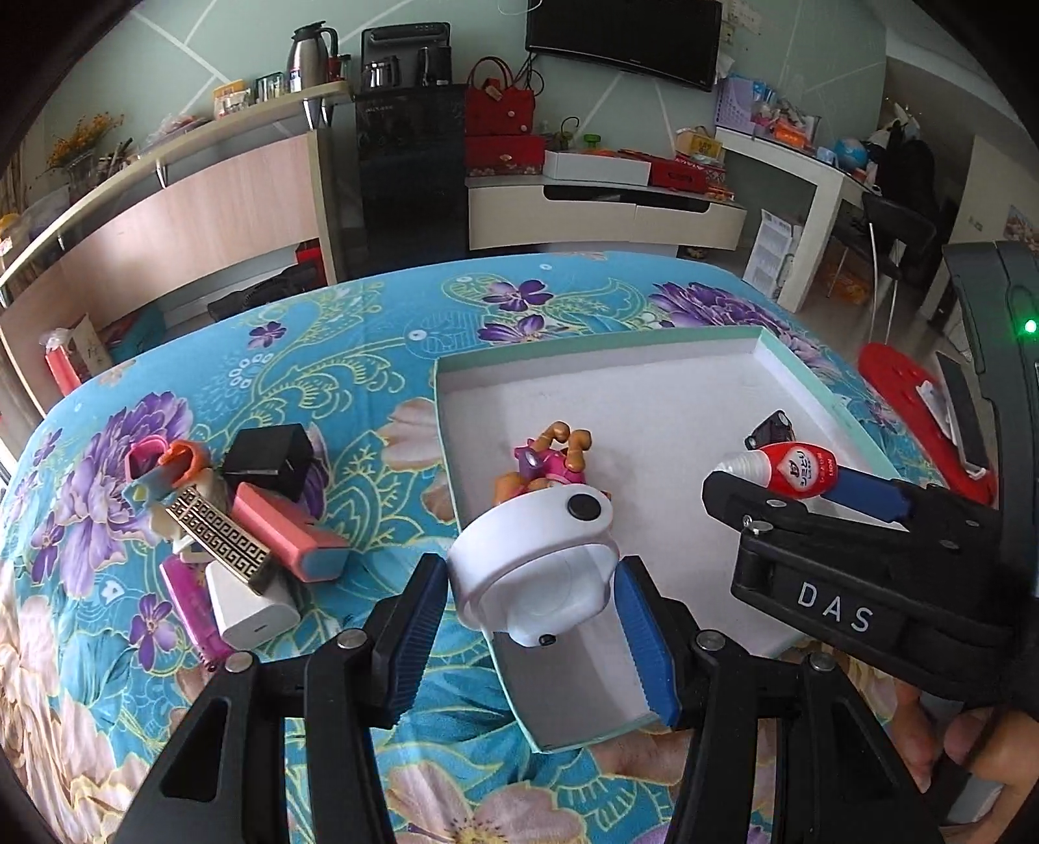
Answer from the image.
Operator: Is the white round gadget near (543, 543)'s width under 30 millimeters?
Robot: no
